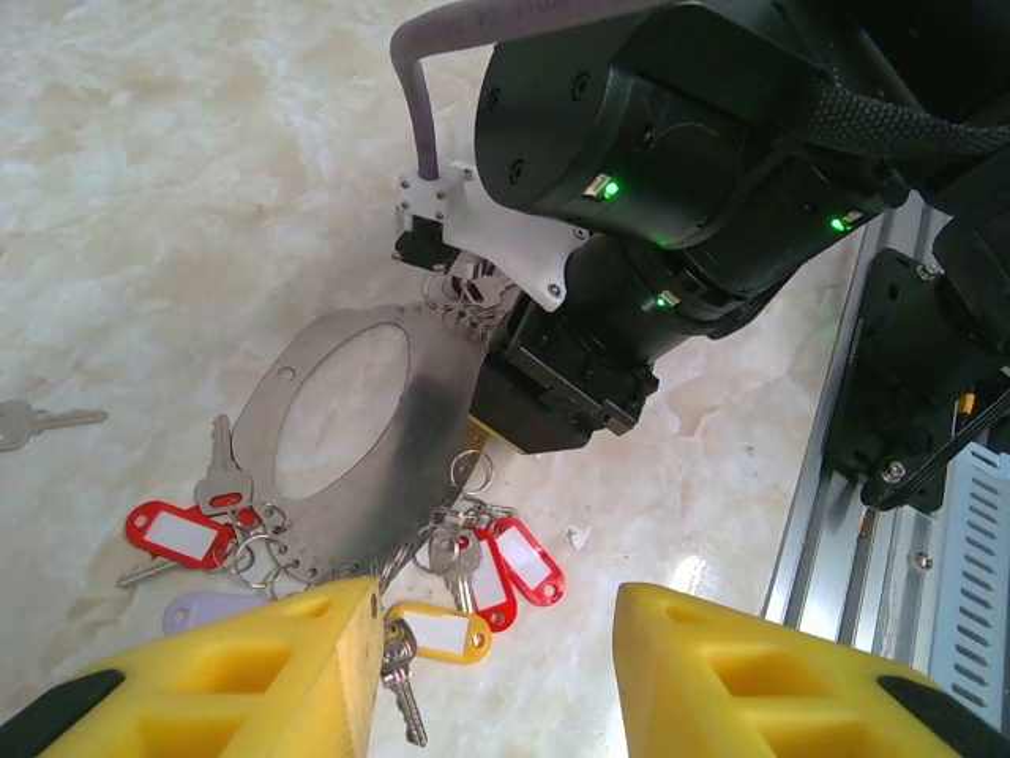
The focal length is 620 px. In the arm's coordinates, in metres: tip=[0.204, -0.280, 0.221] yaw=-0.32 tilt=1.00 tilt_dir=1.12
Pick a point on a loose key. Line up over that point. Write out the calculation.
Loose key: at (48, 420)
Spot straight below the gripper: (403, 701)
Error right in the image ≈ -0.182 m
Error up in the image ≈ 0.117 m
Image right, in the arm's axes = (cos(yaw), sin(yaw)) = (cos(-0.32), sin(-0.32)) = (0.949, -0.315)
Image up, in the arm's axes = (-sin(yaw), cos(yaw)) = (0.315, 0.949)
Move = error right × image right + error up × image up = -0.182 × (0.949, -0.315) + 0.117 × (0.315, 0.949) = (-0.136, 0.168) m
Target = tip + move = (0.204, -0.280) + (-0.136, 0.168) = (0.068, -0.112) m
Length of the move = √((-0.136)² + 0.168²) = 0.216 m
Already lined up (within 0.02 m)? 0.216 ≥ 0.02, so no
